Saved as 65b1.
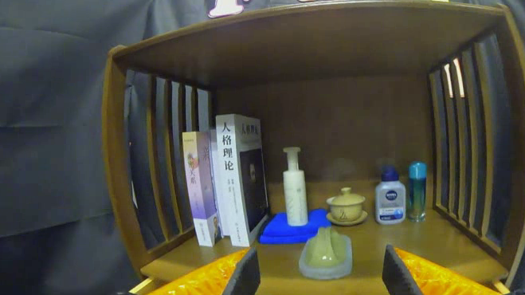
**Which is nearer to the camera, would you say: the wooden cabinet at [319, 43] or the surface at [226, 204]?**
The wooden cabinet at [319, 43] is closest.

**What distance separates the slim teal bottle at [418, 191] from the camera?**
I'd say 17.5 inches.

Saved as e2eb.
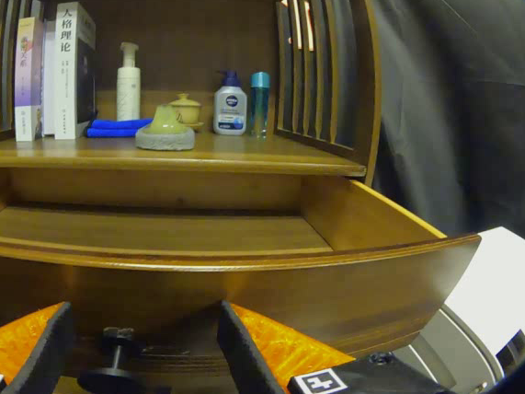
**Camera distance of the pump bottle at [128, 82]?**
Maybe 18.0 inches.

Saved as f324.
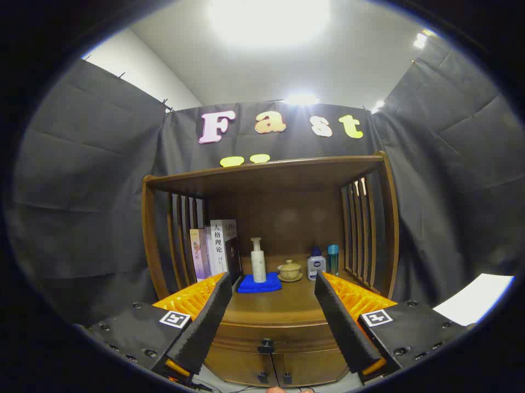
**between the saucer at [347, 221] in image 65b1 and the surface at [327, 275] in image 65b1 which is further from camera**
The saucer at [347, 221] in image 65b1 lies farther out.

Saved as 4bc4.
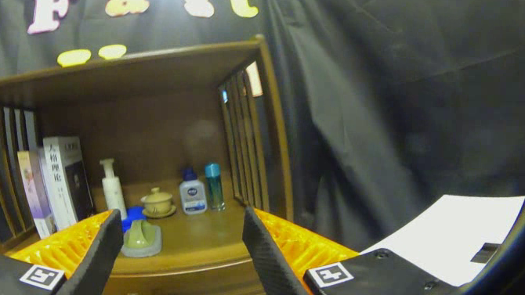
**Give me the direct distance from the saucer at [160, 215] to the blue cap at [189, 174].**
About 5.4 inches.

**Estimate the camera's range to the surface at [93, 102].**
The surface at [93, 102] sits about 22.3 inches away.

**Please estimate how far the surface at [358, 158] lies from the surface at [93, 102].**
Estimated: 38.6 inches.

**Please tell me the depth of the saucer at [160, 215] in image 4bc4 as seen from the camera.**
About 22.5 inches.

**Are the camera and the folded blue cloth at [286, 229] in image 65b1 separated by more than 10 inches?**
Yes

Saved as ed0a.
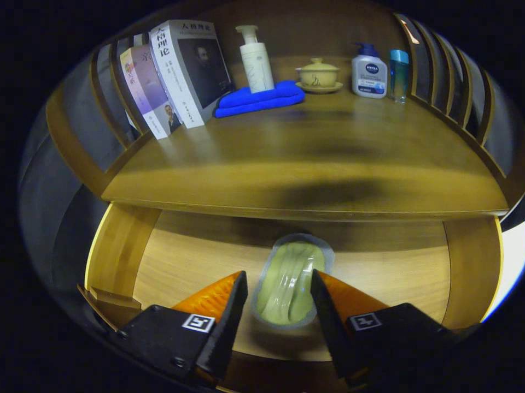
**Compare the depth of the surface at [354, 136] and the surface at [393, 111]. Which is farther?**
The surface at [393, 111] is the more distant one.

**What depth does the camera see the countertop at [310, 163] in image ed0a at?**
Roughly 5.5 inches.

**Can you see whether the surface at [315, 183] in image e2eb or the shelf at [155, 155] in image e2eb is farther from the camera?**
The surface at [315, 183] in image e2eb sits farther back.

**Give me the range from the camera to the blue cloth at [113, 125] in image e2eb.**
I'd estimate 16.7 inches.

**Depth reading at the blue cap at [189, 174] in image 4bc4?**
23.6 inches or so.

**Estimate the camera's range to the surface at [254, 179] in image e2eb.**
18.6 inches, roughly.

